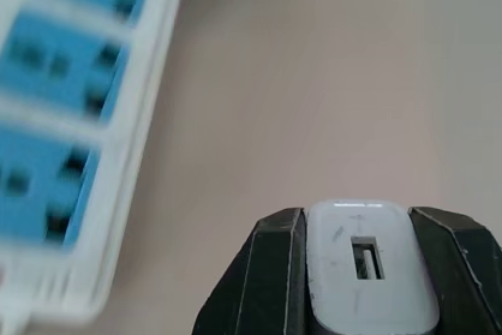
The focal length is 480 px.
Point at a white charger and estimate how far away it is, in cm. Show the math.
Position in the image: (359, 275)
Edge pixels: (310, 324), (437, 323)
Apparent span = sqrt((437 - 310)**2 + (324 - 323)**2) = 127 px
Physical span ~ 2.0 cm
Depth = focal length * physical span / apparent span = 480 * 2.0 / 127 = 7.6 cm
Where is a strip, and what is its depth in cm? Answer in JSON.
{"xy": [45, 118], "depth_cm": 15.5}
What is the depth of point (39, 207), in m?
0.147
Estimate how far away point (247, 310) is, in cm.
6.4
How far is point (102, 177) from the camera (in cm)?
16.1
